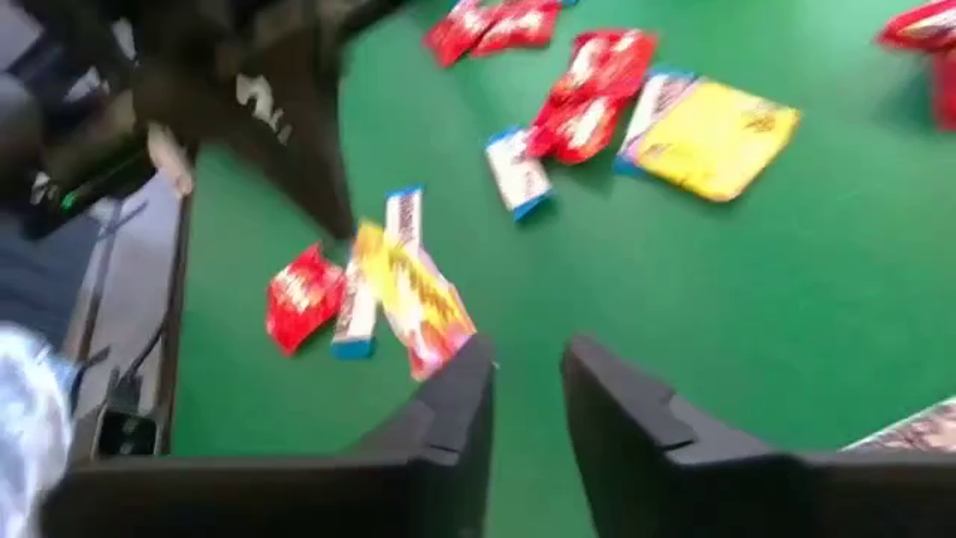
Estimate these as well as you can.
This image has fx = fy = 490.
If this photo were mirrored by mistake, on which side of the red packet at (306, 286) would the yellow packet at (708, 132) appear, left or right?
left
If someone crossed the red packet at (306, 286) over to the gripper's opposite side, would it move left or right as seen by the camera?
right
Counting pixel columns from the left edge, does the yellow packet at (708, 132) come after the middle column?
yes
